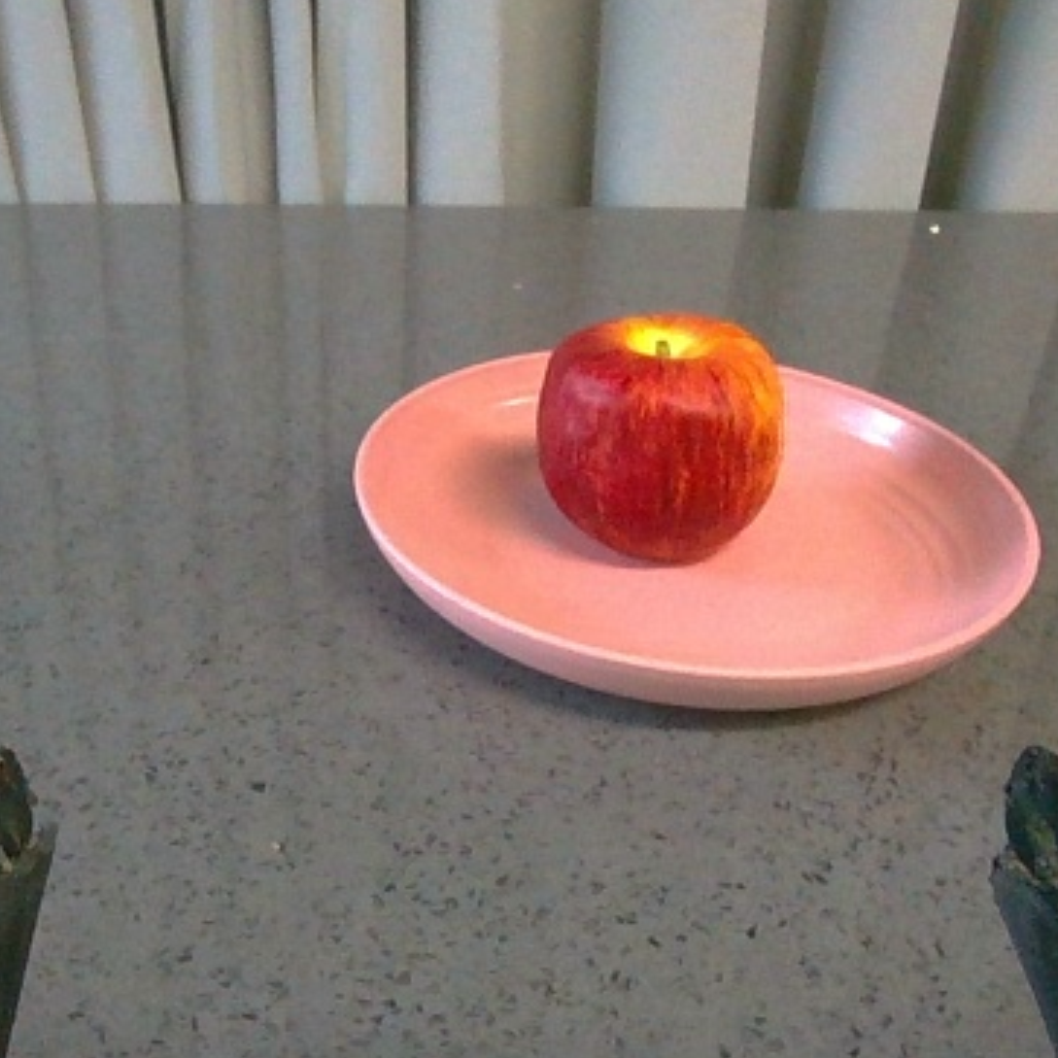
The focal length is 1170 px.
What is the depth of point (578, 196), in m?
0.746
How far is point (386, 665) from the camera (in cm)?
31.0
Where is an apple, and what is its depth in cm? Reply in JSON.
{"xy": [660, 441], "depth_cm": 31.0}
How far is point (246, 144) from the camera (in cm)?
69.7
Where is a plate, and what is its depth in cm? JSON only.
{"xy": [890, 610], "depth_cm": 32.6}
